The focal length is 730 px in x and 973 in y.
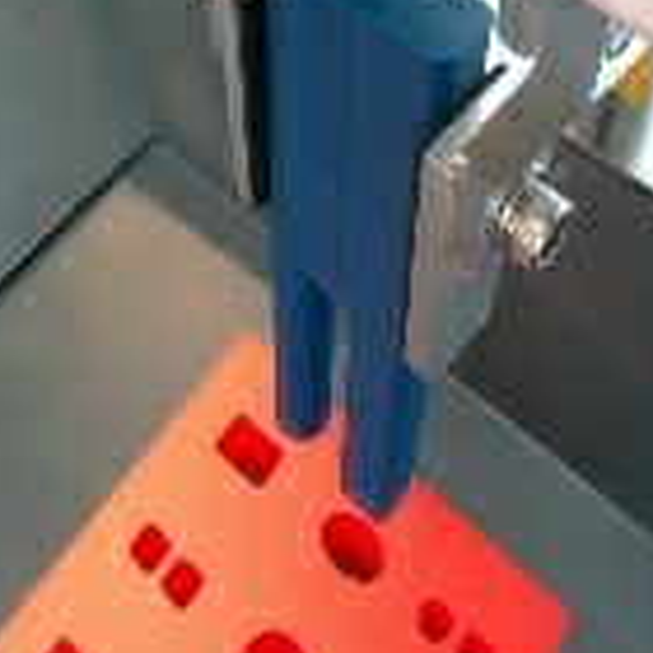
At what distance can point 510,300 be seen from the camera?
455mm

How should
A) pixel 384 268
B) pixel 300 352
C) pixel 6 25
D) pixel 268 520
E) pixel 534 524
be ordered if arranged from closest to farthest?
pixel 384 268 → pixel 300 352 → pixel 268 520 → pixel 534 524 → pixel 6 25

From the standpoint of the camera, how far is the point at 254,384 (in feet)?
1.46

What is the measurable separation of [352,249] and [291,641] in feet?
0.90

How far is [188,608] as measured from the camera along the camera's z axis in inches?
14.90

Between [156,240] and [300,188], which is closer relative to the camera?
[300,188]

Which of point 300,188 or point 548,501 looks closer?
point 300,188

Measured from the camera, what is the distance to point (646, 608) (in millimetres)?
435

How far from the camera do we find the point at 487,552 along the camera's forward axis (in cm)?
39.7

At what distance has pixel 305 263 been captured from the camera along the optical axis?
149mm

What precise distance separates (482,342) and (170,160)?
0.931 ft

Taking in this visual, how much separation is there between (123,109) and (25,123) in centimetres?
7.8

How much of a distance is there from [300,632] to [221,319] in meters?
0.21

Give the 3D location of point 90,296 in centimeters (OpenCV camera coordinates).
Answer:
(-17.4, -1.6, 53.7)

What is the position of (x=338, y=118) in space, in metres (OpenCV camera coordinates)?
(0.002, -0.026, 0.125)

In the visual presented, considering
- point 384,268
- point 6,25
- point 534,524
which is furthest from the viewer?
point 6,25

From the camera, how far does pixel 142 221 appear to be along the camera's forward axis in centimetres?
57.3

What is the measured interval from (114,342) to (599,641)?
353 mm

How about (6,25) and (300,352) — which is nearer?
(300,352)

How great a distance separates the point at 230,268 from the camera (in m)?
0.55

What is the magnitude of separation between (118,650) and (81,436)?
0.15 m

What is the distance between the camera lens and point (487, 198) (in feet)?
0.35

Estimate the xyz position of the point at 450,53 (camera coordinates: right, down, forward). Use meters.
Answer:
(0.018, -0.030, 0.107)
